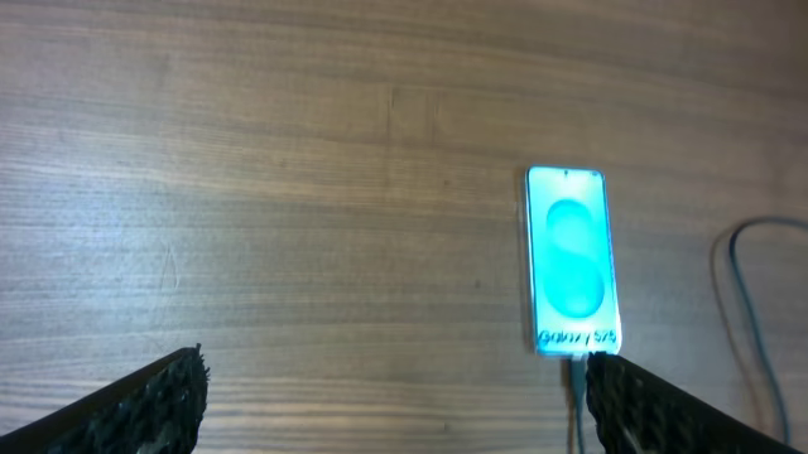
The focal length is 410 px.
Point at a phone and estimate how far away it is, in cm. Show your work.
Pixel: (571, 264)
Endpoints: (559, 167), (580, 354)
Size in pixels = √((580 - 559)² + (354 - 167)²) = 188 px
True size ≈ 14.6 cm
Depth = focal length × true size / size in pixels = 410 × 14.6 / 188 = 31.8 cm
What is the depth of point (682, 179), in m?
0.366
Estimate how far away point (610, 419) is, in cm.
8.9
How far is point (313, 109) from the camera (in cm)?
30.9
